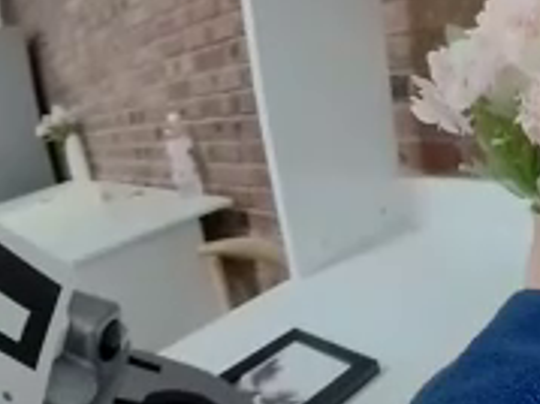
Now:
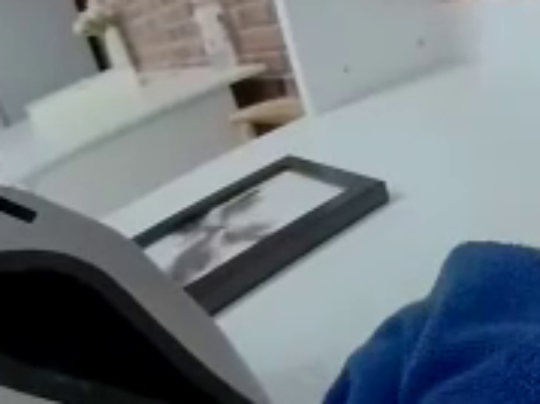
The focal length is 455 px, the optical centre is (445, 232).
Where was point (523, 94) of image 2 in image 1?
[467, 269]
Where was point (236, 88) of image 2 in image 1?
[205, 221]
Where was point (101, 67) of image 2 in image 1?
[60, 173]
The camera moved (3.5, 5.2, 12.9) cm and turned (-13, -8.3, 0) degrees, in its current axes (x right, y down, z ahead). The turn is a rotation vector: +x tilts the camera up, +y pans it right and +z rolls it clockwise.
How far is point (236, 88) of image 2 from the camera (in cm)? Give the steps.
Same point in image 1: (205, 221)
Lens distortion: too large to triangulate
Depth by eye: about 96.2 cm
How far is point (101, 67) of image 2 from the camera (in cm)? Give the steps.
Same point in image 1: (60, 173)
Lens distortion: too large to triangulate
Depth by eye: about 177.6 cm
